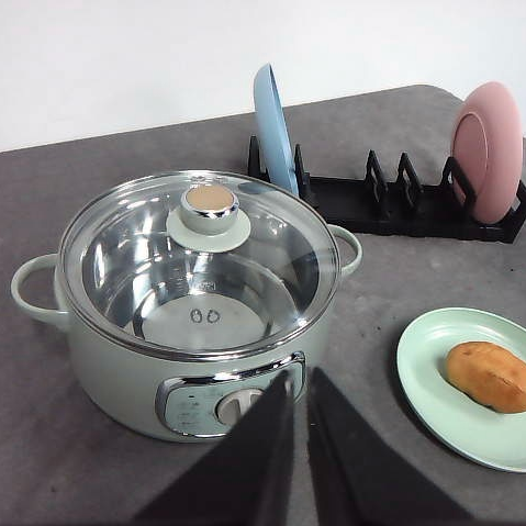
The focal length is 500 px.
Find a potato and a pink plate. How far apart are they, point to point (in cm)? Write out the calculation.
Potato: pixel (491, 377), depth ~ 50.3 cm
Pink plate: pixel (488, 148), depth ~ 65.7 cm
Difference across the image ~ 27.0 cm
Depth difference = 65.7 - 50.3 = 15.4 cm
Straight-line distance = sqrt(difference across the image**2 + depth difference**2) = sqrt(27.0**2 + 15.4**2) = 31.1 cm
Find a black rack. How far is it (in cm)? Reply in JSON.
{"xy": [403, 210], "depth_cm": 74.7}
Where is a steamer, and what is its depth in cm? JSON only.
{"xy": [196, 351], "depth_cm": 36.2}
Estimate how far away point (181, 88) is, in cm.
86.2
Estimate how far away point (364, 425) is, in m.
0.092
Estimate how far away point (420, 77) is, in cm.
120.7
